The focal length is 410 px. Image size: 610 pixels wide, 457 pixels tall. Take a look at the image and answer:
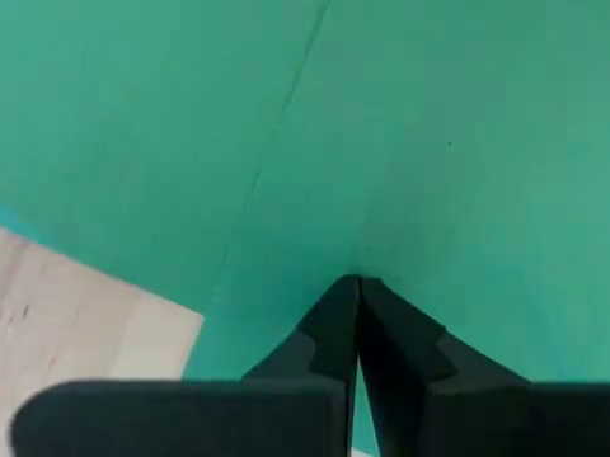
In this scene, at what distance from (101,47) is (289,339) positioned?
0.263 ft

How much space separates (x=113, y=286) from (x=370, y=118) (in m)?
0.08

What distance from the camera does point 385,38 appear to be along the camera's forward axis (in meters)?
0.10

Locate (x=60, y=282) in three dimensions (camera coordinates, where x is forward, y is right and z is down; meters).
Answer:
(0.102, -0.059, 0.013)

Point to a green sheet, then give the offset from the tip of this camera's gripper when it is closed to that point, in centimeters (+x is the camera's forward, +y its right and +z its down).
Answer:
(488,165), offset (-0.1, 3.4, -3.6)

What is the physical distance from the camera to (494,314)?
0.11m

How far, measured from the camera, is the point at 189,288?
10.5 centimetres

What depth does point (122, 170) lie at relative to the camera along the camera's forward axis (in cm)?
10.1

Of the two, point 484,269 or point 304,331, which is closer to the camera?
point 304,331

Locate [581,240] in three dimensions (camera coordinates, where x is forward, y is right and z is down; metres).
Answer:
(0.112, 0.078, 0.003)

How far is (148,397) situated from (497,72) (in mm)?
109

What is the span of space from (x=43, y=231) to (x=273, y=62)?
0.225ft

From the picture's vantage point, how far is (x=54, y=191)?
10.0 centimetres

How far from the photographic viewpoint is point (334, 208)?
10.6 centimetres

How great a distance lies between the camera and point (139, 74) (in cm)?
9.9

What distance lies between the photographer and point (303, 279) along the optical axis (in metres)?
0.11

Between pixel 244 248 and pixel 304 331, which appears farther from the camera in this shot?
pixel 244 248

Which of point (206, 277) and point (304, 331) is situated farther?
point (206, 277)
